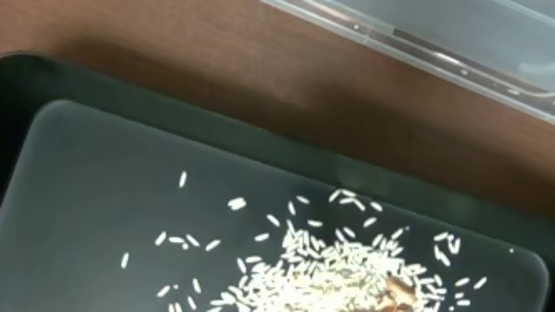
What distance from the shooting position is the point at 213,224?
242mm

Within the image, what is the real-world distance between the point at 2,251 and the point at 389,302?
17.3 centimetres

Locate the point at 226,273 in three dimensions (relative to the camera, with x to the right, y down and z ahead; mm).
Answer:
(-22, 52, 240)

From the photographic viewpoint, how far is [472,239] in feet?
0.79

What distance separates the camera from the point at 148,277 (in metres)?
0.24

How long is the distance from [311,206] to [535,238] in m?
0.10

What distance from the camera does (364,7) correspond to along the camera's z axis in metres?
0.24

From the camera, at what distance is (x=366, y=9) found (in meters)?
0.24

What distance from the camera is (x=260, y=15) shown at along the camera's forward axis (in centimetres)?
25.7

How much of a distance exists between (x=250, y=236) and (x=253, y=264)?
1.3 cm

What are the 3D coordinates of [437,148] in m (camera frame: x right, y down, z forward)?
(0.075, -0.003, 0.248)

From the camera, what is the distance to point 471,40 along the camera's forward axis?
0.23 m

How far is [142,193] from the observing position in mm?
244

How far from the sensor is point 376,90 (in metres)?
0.25

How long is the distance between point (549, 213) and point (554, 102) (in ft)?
0.17

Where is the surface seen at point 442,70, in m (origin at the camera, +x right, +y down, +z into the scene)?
(0.077, -0.040, 0.250)

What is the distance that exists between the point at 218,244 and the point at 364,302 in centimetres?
7.0

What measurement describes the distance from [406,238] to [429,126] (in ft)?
0.17
